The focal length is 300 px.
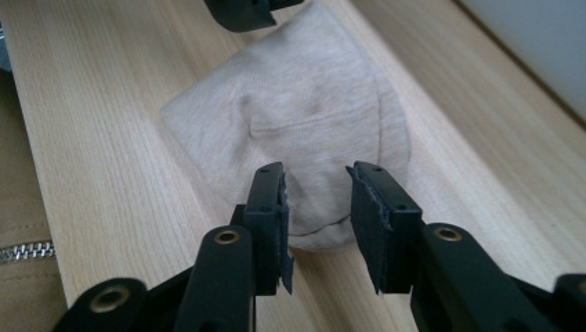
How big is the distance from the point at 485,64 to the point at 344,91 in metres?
0.090

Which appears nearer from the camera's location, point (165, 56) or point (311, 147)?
point (311, 147)

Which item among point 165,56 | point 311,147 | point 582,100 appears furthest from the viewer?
point 165,56

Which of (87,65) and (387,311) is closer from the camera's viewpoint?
(387,311)

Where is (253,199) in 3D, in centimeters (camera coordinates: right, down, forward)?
(-0.9, 0.8, 6.9)

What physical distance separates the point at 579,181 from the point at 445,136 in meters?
0.054

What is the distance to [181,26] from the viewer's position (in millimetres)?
161

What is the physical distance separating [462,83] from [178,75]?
0.449 ft

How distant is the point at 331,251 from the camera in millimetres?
116

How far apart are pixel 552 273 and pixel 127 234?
166 millimetres

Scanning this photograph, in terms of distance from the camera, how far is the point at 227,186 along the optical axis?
0.103 metres

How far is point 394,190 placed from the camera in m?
0.074

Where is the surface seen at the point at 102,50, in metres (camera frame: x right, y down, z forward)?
(-0.101, -0.061, 0.158)

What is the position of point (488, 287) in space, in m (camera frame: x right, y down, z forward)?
(0.032, 0.020, 0.049)

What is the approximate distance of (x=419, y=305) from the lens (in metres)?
0.064

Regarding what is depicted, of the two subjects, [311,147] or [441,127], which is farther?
[441,127]

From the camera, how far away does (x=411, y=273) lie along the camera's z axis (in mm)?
68

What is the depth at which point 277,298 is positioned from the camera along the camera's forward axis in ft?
0.370

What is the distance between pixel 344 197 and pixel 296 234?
1.9cm

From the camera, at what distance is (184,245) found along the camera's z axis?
0.398 feet

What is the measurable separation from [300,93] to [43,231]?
0.419ft

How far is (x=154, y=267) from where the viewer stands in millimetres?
119

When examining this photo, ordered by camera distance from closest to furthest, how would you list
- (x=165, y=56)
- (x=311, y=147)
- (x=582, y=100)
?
(x=311, y=147), (x=582, y=100), (x=165, y=56)
